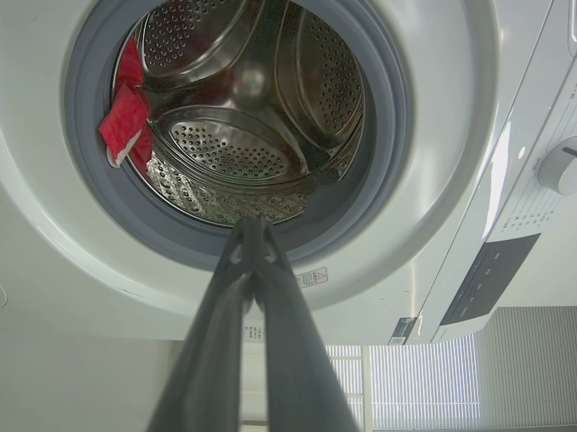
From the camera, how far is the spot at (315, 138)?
28.2 in
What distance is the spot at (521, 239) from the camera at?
15.2 in
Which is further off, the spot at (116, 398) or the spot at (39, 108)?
The spot at (116, 398)
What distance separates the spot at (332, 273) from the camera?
16.0 in
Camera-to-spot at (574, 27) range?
10.0 in
